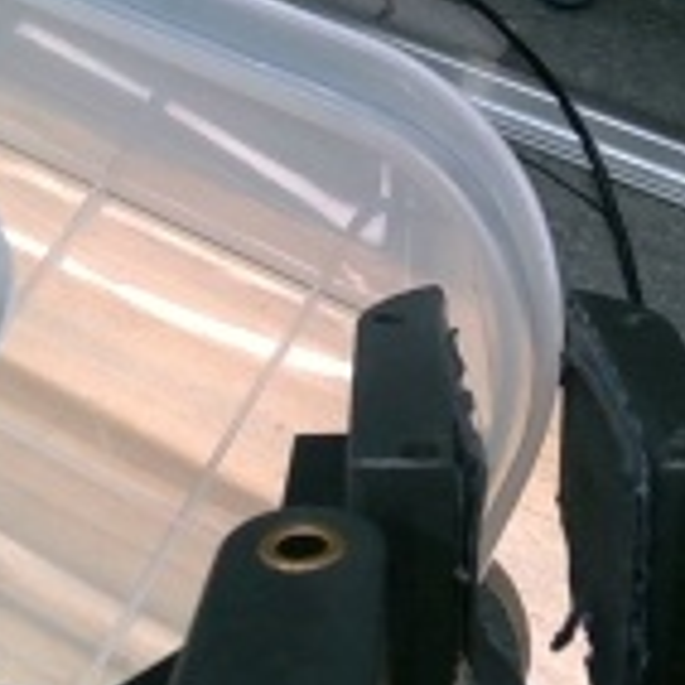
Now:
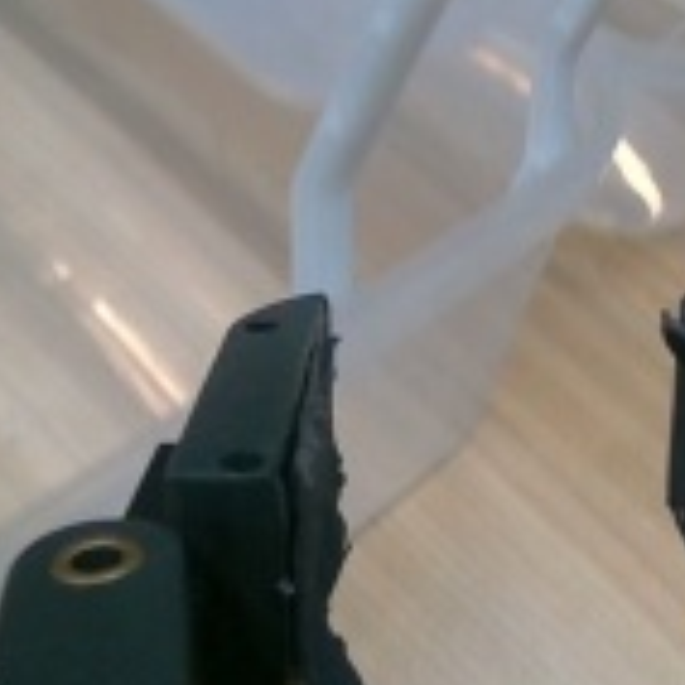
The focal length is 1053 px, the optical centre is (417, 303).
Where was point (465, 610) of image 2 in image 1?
out of view
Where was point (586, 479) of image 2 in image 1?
out of view
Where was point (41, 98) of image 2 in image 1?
out of view
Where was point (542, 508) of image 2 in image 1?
out of view
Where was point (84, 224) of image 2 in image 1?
out of view
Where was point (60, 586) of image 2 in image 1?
on the gripper
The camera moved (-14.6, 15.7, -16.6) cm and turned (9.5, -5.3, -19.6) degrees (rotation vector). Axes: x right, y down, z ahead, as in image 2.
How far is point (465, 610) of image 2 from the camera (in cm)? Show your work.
In image 1: out of view, so can't triangulate
Estimated depth ~ 24.0 cm
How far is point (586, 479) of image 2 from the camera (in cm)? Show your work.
In image 1: out of view, so can't triangulate
Estimated depth ~ 26.8 cm
